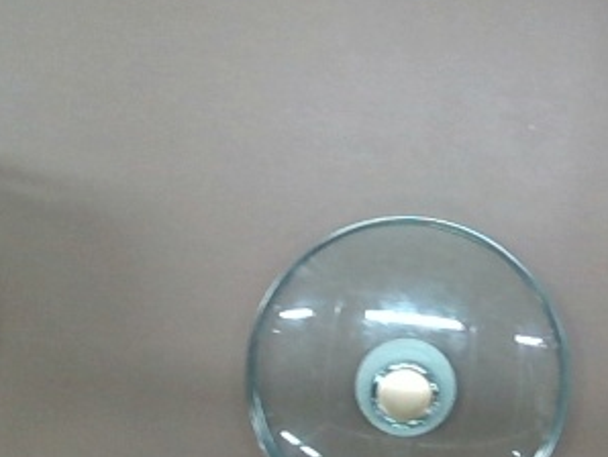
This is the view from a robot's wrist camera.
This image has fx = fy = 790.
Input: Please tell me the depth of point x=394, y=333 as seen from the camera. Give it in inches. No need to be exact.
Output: 23
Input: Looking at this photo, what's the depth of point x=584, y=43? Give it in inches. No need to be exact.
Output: 22
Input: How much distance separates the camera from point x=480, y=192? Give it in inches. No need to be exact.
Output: 23
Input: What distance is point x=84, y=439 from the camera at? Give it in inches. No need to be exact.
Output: 25
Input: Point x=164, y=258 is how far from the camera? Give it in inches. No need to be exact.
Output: 24
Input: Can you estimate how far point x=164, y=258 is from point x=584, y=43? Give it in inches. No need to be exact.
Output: 14
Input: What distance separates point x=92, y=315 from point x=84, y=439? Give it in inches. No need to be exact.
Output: 4
